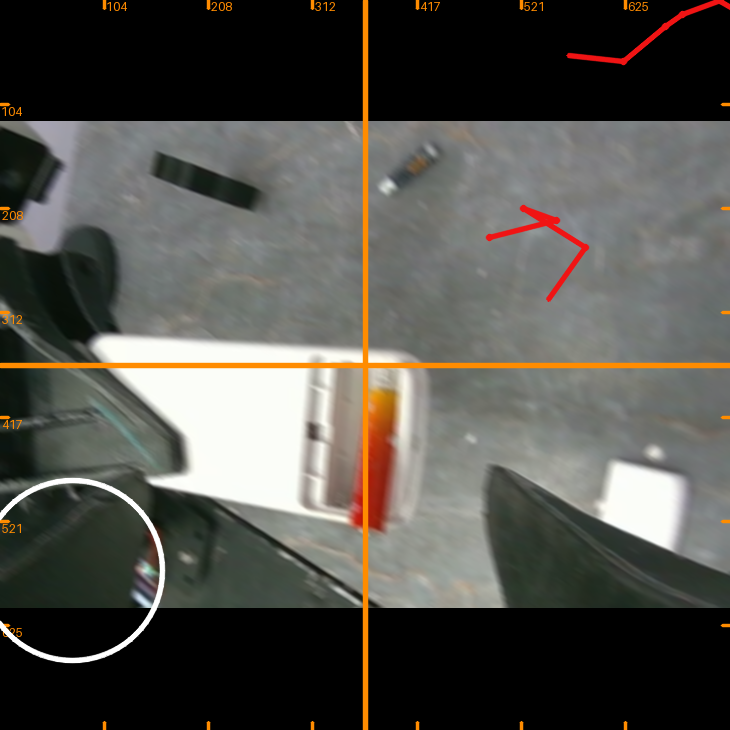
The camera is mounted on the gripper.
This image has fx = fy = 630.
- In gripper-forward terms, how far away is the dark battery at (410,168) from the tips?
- About 283 millimeters
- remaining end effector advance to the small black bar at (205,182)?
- About 326 millimeters
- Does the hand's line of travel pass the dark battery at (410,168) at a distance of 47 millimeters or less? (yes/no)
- No
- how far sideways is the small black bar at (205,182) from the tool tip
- Left by 80 millimeters
